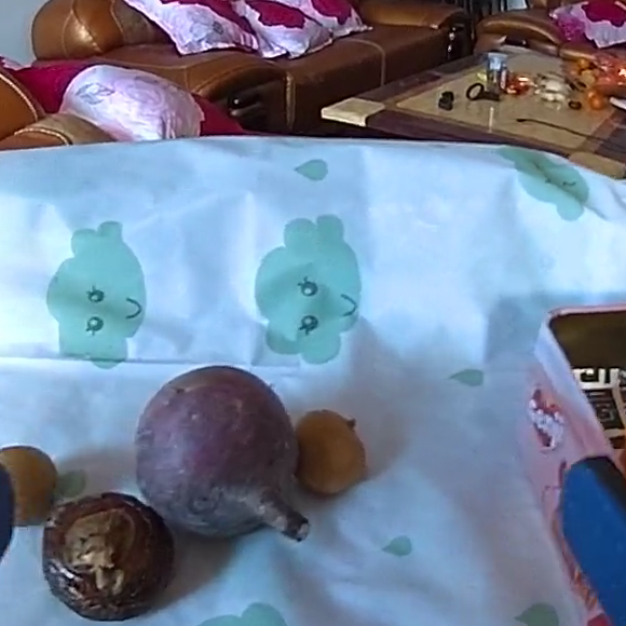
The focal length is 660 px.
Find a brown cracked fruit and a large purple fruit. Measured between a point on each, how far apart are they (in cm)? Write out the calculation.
Brown cracked fruit: pixel (107, 554), depth ≈ 16.1 cm
Large purple fruit: pixel (215, 451), depth ≈ 17.1 cm
Difference across the image ≈ 4.0 cm
Depth difference = 17.1 - 16.1 = 1.0 cm
Distance = sqrt(difference across the image^2 + depth difference^2) = sqrt(4.0^2 + 1.0^2) = 4.1 cm
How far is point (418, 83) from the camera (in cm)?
191.4
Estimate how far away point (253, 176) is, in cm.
28.7
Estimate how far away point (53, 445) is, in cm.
22.7
